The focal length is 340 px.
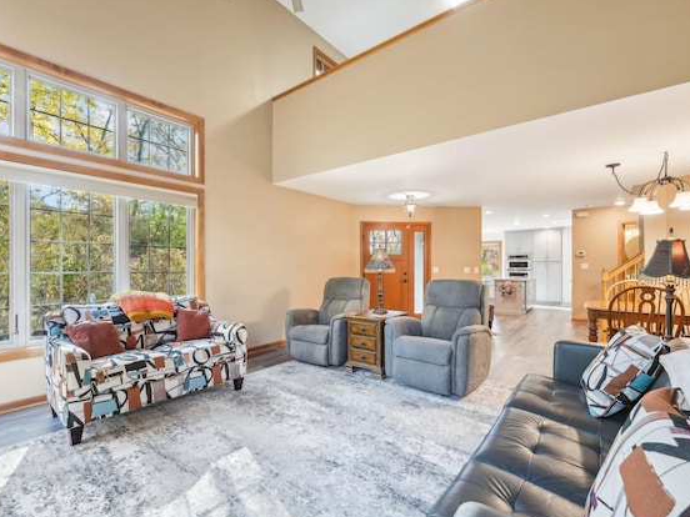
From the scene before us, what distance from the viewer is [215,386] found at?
11.0ft

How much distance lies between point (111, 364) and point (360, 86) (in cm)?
368

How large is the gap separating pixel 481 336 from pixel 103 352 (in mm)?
3270

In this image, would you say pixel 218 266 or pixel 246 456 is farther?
pixel 218 266

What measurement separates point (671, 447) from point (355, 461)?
66.4 inches

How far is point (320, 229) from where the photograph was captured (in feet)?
19.4

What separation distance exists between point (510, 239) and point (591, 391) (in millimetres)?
10635

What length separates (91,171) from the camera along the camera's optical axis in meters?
3.21

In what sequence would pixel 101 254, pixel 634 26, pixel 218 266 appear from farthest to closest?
pixel 218 266 > pixel 101 254 > pixel 634 26

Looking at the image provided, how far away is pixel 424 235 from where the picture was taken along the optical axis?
22.6 ft

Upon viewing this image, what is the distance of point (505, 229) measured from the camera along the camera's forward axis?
1141 centimetres

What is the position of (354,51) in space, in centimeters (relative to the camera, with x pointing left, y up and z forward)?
(-16, 405, 678)

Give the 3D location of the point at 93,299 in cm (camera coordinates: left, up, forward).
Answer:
(255, -41, 332)

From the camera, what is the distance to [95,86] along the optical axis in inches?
127

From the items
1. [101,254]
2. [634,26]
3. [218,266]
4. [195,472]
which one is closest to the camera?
[195,472]

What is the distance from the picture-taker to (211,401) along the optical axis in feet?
9.83

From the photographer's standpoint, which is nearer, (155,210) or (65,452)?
(65,452)

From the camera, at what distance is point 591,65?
268cm

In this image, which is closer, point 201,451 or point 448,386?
point 201,451

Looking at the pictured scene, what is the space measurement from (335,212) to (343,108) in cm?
233

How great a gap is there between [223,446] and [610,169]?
5034 millimetres

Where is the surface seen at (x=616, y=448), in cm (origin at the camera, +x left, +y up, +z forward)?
(-79, -56, 104)

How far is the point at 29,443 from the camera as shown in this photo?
2236 mm
